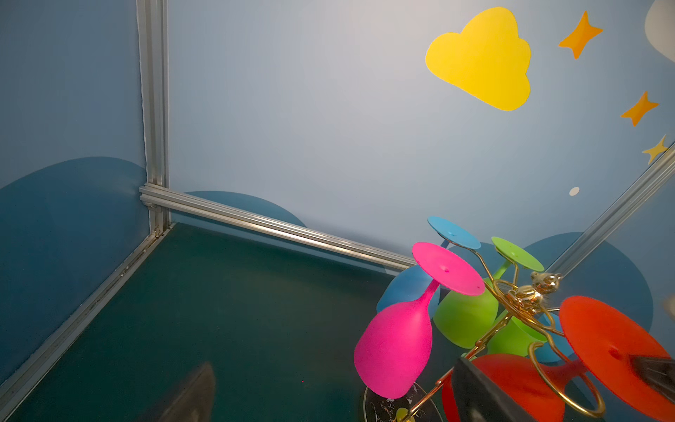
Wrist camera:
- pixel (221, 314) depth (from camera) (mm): 449
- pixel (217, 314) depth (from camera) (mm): 446
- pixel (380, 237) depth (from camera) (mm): 695
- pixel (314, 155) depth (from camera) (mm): 557
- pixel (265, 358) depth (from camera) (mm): 414
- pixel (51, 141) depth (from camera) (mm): 322
